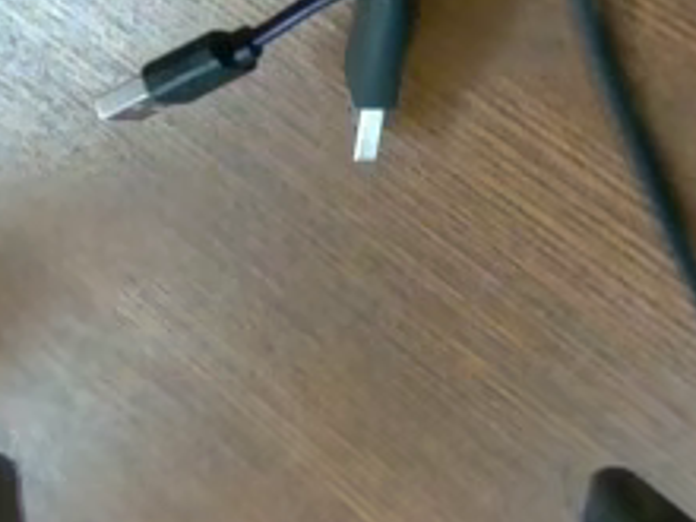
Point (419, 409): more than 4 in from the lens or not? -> Yes.
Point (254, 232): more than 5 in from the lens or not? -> Yes.
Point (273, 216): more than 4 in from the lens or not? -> Yes.
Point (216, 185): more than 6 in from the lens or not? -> Yes.
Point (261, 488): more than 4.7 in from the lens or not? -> Yes.
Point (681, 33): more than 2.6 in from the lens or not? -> Yes.
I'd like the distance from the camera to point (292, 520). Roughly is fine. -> 10 in.
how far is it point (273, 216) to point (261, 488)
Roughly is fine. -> 3 in.
